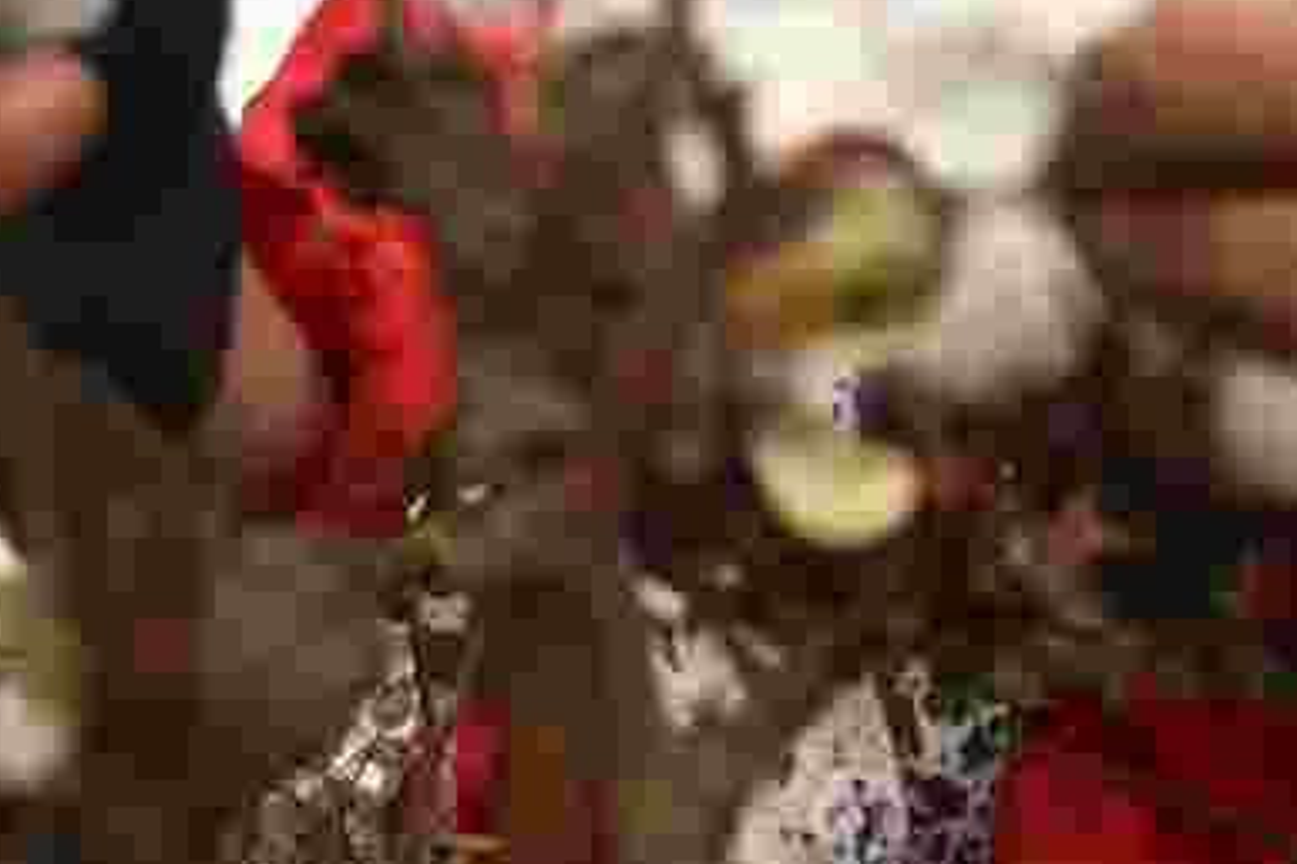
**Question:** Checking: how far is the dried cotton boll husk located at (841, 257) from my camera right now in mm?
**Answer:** About 364 mm

